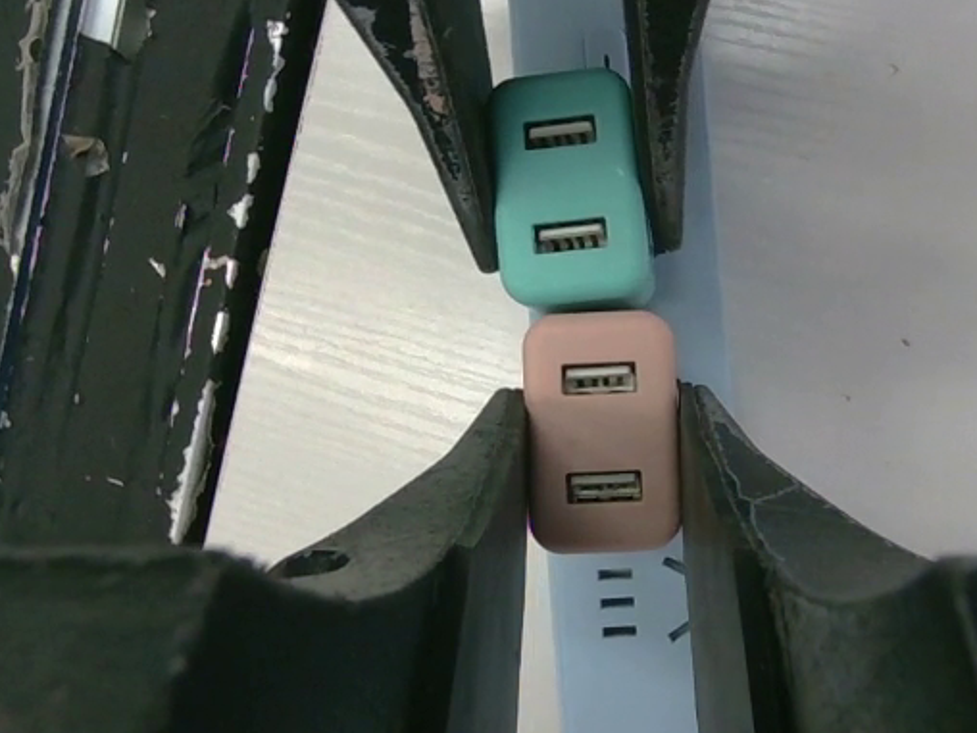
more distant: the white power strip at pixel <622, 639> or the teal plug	The white power strip.
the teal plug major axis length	0.04 meters.
